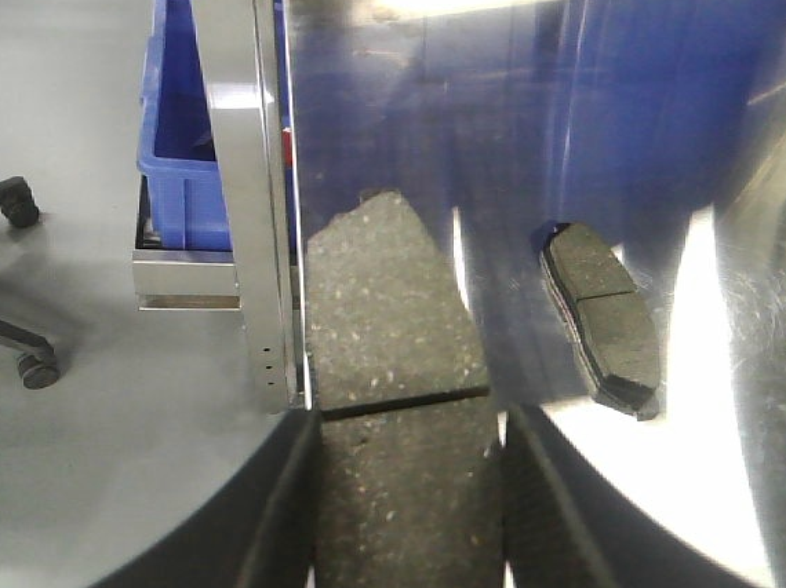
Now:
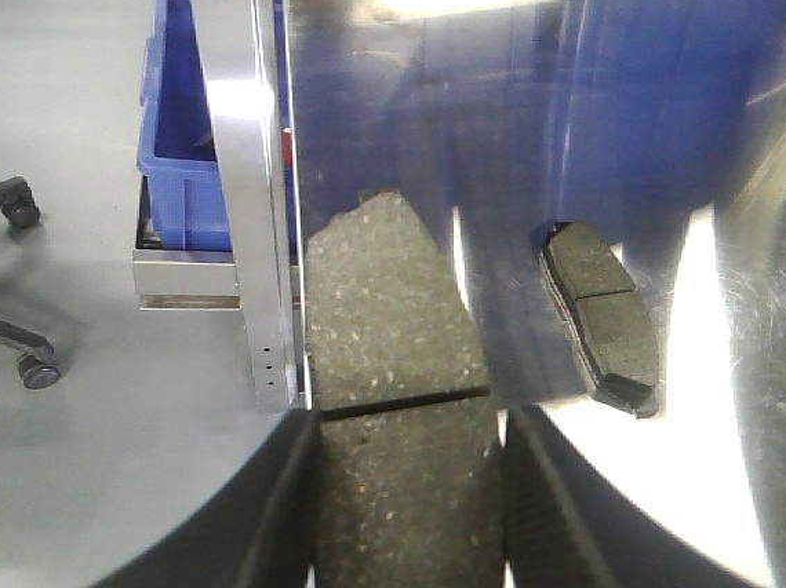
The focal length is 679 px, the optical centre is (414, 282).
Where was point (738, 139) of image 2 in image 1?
[739, 139]
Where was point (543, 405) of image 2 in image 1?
[544, 406]
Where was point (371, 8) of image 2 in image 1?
[371, 8]
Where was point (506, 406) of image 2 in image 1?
[507, 407]
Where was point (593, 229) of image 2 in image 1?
[594, 230]
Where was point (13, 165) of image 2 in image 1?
[12, 165]
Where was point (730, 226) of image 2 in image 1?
[730, 227]
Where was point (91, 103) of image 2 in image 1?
[91, 103]
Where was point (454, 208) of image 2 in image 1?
[454, 209]
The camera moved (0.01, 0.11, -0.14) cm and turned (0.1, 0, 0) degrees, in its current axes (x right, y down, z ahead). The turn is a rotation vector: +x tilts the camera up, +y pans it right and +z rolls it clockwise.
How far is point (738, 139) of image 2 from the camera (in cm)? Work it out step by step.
Match in image 1: (739, 139)
Lens distortion: small
With the camera's turn undone = (739, 139) rotated by (-0.1, 0, 0) degrees = (739, 140)
Disparity in x = 739 - 738 = 1 px, too small to triangulate
Depth ~ 44.0 cm
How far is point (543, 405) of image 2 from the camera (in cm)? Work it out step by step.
Match in image 1: (544, 406)
Lens distortion: small
With the camera's turn undone = (544, 406) rotated by (-0.1, 0, 0) degrees = (544, 407)
Disparity in y = 407 - 405 = 2 px, too small to triangulate
Depth ~ 31.2 cm
